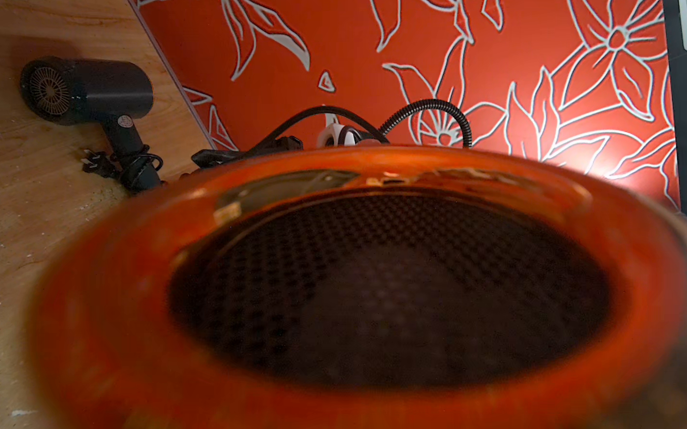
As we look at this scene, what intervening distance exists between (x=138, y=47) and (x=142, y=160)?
0.798 feet

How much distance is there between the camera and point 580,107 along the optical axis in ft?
2.03

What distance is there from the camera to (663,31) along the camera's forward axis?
0.53 meters

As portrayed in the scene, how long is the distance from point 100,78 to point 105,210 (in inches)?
6.08

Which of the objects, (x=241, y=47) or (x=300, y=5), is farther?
(x=241, y=47)

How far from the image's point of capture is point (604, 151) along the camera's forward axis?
647 mm

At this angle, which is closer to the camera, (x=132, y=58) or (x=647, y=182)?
(x=132, y=58)

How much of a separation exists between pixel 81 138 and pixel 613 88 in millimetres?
921

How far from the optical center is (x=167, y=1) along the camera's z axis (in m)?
0.68

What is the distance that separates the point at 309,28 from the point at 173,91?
0.28m

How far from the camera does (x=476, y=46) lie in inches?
23.97

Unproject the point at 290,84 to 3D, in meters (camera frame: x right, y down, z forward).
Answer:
(-0.108, -0.264, 0.706)

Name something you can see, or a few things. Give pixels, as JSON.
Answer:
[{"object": "hair dryer", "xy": [387, 284]}]

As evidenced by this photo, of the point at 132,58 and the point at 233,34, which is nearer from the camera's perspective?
the point at 132,58

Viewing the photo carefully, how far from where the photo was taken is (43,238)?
0.40 meters

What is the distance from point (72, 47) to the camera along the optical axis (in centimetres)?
49.3

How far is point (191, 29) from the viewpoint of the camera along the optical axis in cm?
69.4

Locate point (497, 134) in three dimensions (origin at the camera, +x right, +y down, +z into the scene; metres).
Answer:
(0.345, -0.166, 0.672)
